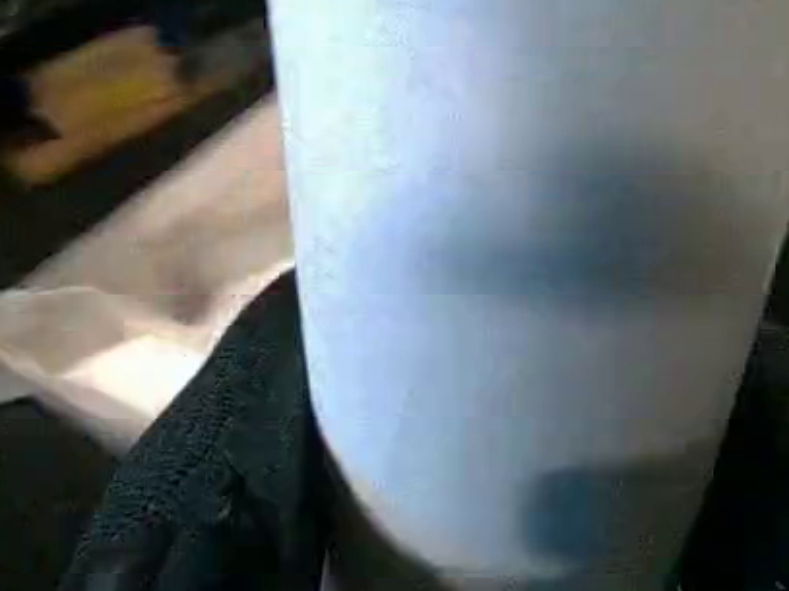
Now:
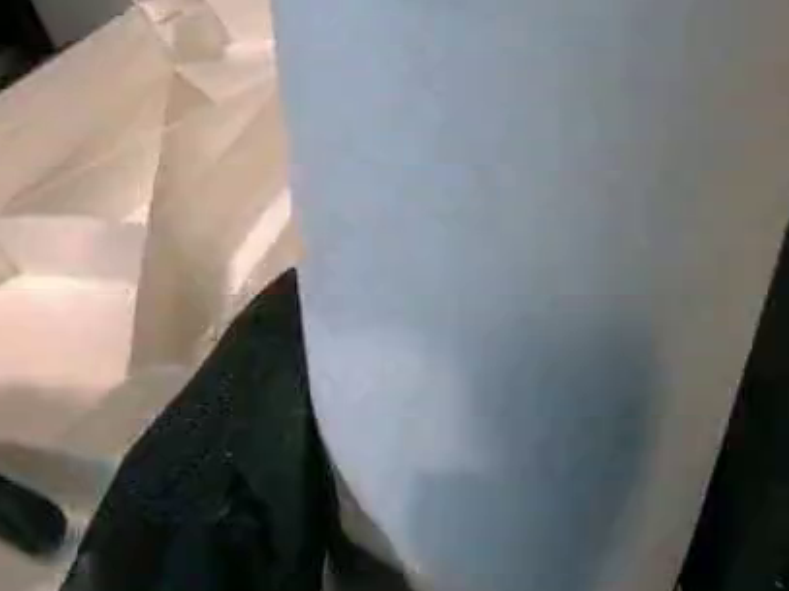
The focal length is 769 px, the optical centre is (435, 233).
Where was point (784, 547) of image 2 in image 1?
on the gripper
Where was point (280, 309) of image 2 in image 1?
on the gripper
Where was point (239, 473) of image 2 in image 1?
on the gripper
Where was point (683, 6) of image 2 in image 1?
out of view
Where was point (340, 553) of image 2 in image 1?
on the gripper
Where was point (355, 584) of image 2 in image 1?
on the gripper
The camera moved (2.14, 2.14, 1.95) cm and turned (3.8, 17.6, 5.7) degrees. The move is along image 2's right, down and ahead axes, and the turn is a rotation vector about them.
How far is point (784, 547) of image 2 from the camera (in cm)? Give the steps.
Same point in image 1: it moves with the camera, so can't triangulate
Depth by eye ≈ 6.5 cm
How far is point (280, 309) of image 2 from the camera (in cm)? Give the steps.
Same point in image 1: it moves with the camera, so can't triangulate
Depth by eye ≈ 8.2 cm
